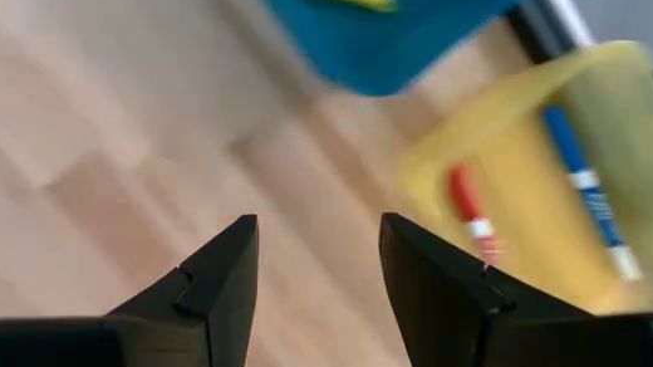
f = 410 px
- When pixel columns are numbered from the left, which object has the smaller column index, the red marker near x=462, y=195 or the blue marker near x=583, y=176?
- The red marker
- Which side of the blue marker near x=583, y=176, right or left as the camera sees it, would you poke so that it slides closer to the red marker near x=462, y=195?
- Right
